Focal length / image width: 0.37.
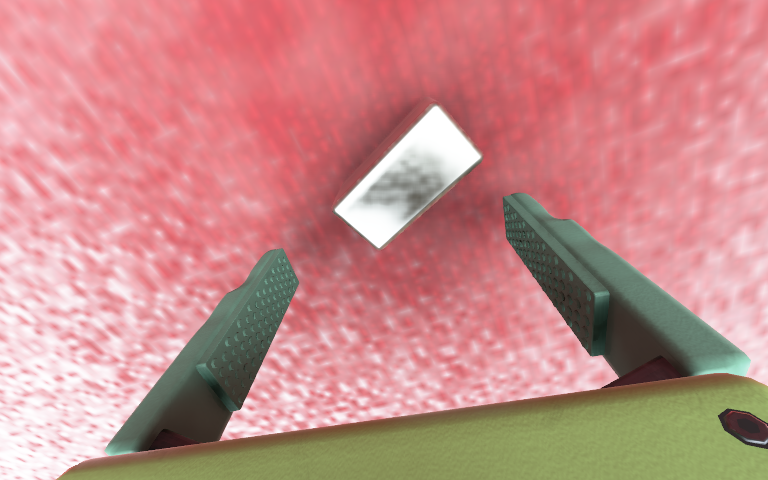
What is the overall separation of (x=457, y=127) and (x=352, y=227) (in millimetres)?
57

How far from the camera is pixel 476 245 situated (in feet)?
0.560

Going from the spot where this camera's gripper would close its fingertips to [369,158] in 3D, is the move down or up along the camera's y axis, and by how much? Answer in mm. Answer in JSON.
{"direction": "up", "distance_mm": 38}

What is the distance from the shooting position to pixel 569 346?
0.205 metres

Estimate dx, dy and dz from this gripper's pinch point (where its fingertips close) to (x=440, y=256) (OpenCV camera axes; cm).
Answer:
(2.8, 0.8, 2.9)

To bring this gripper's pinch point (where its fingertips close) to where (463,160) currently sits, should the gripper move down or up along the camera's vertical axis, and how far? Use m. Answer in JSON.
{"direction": "up", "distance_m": 0.032}

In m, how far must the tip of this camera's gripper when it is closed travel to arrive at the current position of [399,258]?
0.032

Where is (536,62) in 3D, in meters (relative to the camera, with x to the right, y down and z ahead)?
(0.065, -0.075, 0.129)

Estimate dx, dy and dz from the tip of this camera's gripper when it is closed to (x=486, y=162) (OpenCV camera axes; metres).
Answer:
(0.046, -0.040, 0.003)

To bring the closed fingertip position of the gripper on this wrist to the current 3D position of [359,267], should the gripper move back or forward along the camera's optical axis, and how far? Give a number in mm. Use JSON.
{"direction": "forward", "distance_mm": 33}

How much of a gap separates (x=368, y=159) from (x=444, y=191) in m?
0.039

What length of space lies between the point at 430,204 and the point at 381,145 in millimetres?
36

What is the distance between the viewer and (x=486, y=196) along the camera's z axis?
0.157m

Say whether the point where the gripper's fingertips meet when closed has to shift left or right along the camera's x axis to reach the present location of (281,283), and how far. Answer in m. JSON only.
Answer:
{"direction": "left", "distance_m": 0.051}

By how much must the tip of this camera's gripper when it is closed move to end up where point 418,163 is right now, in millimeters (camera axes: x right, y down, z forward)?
(9, -31, -30)

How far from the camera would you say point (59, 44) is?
0.426ft

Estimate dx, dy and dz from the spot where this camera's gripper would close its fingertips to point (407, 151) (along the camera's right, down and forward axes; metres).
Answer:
(0.005, -0.035, -0.032)

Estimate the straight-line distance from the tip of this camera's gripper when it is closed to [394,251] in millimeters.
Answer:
28

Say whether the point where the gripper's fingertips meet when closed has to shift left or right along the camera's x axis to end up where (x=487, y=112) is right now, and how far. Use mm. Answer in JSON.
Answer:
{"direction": "right", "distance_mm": 43}

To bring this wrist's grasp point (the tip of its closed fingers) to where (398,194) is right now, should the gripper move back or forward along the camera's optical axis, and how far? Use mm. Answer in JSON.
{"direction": "back", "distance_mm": 24}
